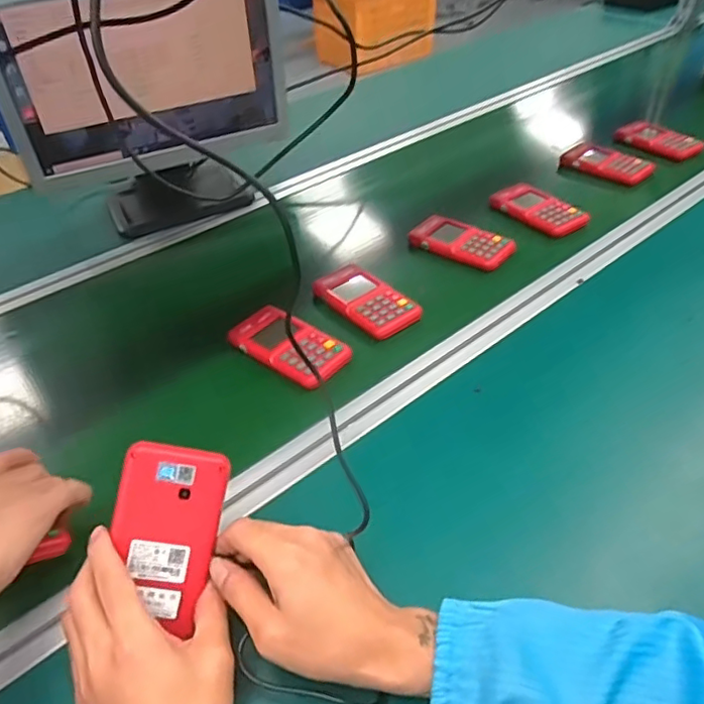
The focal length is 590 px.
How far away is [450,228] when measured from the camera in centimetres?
77.9

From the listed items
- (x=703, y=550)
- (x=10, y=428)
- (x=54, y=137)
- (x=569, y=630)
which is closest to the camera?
(x=569, y=630)

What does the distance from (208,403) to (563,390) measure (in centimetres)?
48.3

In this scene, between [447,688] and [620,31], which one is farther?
[620,31]

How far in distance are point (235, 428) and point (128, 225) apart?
32.3 centimetres

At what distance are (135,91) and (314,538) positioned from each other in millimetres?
622

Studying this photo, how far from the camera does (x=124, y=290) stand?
2.609 feet

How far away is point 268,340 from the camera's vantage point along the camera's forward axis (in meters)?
0.637

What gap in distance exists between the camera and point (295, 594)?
0.362 metres

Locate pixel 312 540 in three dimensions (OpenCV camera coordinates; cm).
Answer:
(-2.6, 12.4, 38.6)

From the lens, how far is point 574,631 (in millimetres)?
356

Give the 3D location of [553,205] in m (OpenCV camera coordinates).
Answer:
(0.272, -0.198, 0.794)

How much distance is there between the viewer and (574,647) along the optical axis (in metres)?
0.346

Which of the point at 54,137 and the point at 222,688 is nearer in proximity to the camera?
the point at 222,688

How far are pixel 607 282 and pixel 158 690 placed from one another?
24.98 inches

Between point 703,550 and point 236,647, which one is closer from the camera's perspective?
point 236,647

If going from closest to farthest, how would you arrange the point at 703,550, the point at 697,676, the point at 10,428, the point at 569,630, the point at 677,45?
1. the point at 697,676
2. the point at 569,630
3. the point at 703,550
4. the point at 10,428
5. the point at 677,45

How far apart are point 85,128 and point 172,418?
0.398 metres

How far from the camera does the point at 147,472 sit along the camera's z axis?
0.395 m

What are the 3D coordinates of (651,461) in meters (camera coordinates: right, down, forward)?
(0.299, 0.110, 0.589)

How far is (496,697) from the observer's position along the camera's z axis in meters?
0.326

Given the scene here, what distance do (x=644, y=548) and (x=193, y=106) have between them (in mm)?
761

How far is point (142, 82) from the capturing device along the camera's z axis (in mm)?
740
